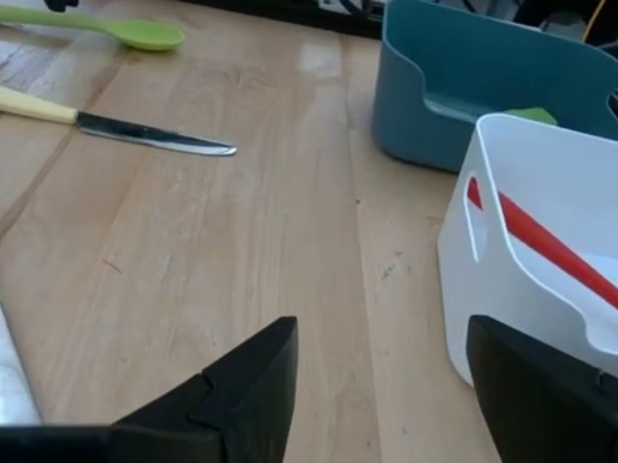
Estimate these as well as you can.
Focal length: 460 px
Question: Estimate the camera's range to the red spoon at pixel (603, 287). Reply in plain English.
Answer: It's 26.1 cm away.

Question: How far do I need to slide sideways to line up with the red spoon at pixel (603, 287)? Reply in plain English.
Answer: Something like 14.3 cm to the right.

